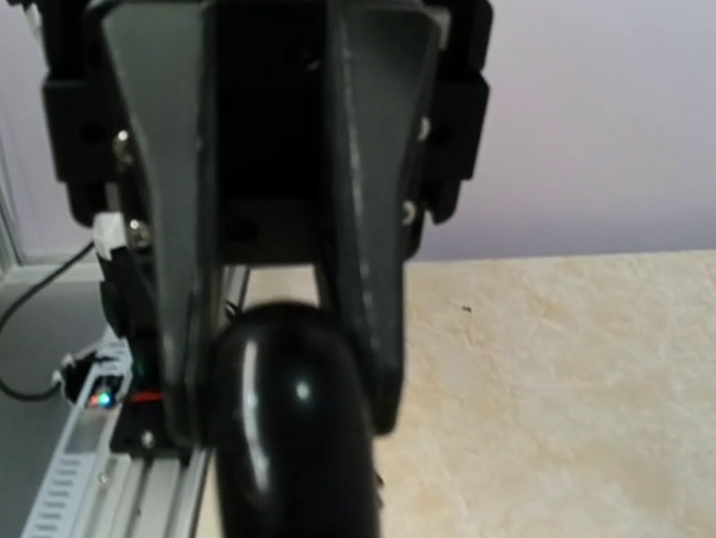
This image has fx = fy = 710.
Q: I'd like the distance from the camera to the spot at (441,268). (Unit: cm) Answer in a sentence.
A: The distance from the camera to the spot at (441,268) is 75.4 cm.
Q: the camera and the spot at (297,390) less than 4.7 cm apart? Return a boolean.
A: false
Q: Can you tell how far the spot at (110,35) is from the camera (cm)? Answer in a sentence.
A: The distance from the camera to the spot at (110,35) is 12.3 cm.
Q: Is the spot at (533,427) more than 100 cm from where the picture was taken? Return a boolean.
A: false
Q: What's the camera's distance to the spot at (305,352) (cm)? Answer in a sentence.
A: The z-distance from the camera to the spot at (305,352) is 8.8 cm.
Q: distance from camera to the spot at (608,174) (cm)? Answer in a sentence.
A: Measured from the camera, the spot at (608,174) is 76.7 cm away.
